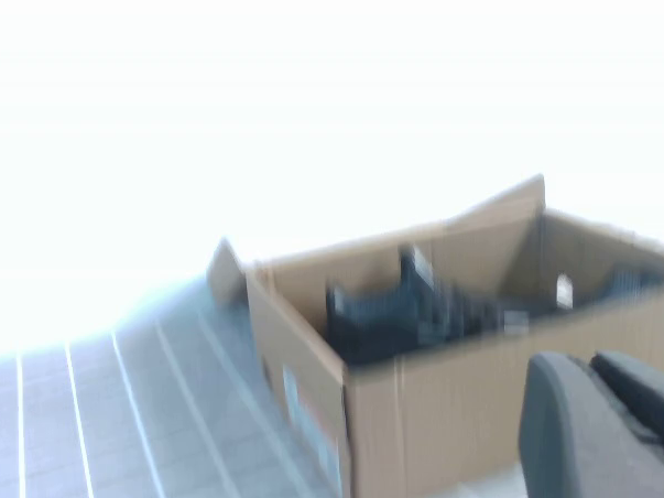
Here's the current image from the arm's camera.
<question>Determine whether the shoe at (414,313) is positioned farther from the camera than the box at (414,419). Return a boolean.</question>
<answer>true</answer>
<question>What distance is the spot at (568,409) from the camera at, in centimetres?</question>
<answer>9.1 centimetres, roughly.</answer>
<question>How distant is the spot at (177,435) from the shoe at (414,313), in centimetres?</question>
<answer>My estimate is 22.3 centimetres.</answer>
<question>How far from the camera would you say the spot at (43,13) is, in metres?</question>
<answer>Approximately 0.599 metres.</answer>
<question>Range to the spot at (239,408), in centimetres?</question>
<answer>The camera is 58.1 centimetres from the spot at (239,408).</answer>
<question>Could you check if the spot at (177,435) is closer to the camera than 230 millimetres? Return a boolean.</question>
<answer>false</answer>
